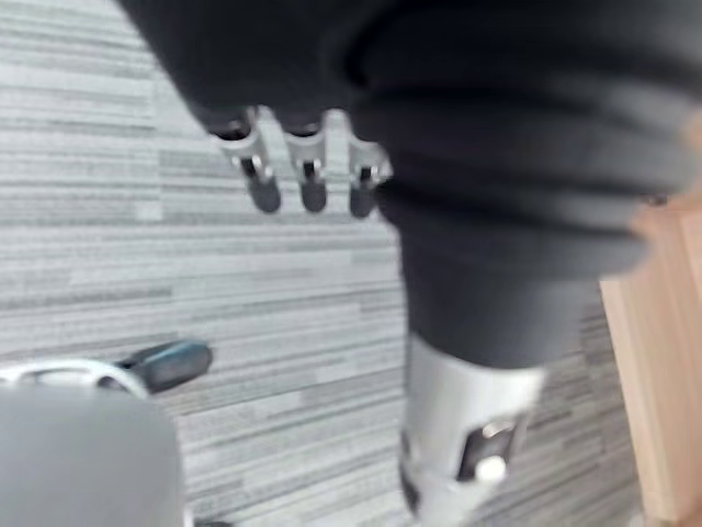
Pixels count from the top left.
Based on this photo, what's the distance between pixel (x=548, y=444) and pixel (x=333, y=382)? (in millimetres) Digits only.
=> 569
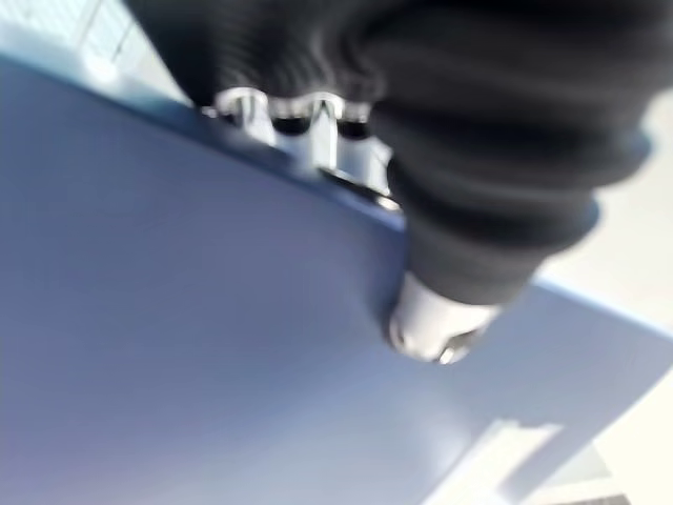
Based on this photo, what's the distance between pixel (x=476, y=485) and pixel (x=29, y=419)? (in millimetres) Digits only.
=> 205
